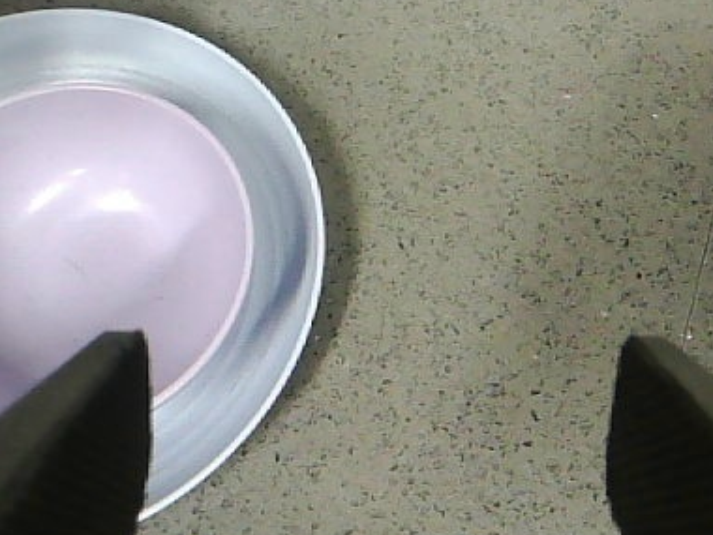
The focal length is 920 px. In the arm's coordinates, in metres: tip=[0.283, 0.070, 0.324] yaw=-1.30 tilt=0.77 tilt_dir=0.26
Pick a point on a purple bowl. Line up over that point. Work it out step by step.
Purple bowl: pixel (81, 213)
Spot straight below the gripper: (362, 509)
Gap right in the image ≈ -0.118 m
Gap up in the image ≈ 0.113 m
Image right, in the arm's axes = (cos(yaw), sin(yaw)) = (cos(-1.30), sin(-1.30)) = (0.267, -0.964)
Image up, in the arm's axes = (-sin(yaw), cos(yaw)) = (0.964, 0.267)
Move = gap right × image right + gap up × image up = -0.118 × (0.267, -0.964) + 0.113 × (0.964, 0.267) = (0.077, 0.144) m
Target = tip + move = (0.283, 0.070) + (0.077, 0.144) = (0.360, 0.214) m
Distance to move = √(0.077² + 0.144²) = 0.163 m
Lined up to begin with (within 0.02 m)? 0.163 ≥ 0.02, so no
